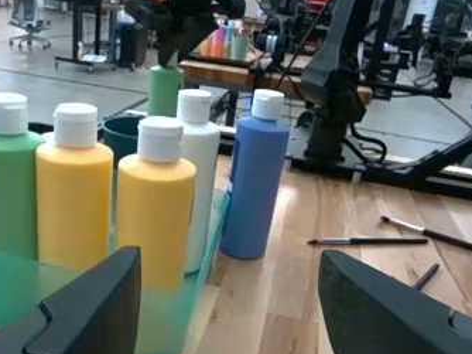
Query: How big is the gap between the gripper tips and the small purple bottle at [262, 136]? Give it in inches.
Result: The separation between the fingertips and the small purple bottle at [262, 136] measures 12.8 inches.
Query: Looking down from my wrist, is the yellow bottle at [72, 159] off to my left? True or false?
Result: true
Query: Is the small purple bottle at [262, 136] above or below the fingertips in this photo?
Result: In the photo, the small purple bottle at [262, 136] is above the fingertips.
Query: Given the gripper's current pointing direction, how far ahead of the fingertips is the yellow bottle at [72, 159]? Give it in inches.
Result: Projected onto the approach axis, the distance from the fingertips to the yellow bottle at [72, 159] comes to 7.1 inches.
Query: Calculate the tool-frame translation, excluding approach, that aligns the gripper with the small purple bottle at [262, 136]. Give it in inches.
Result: Aligning the claw with the small purple bottle at [262, 136] in the gripper's own frame takes 2.1 inches right and 1.4 inches down.
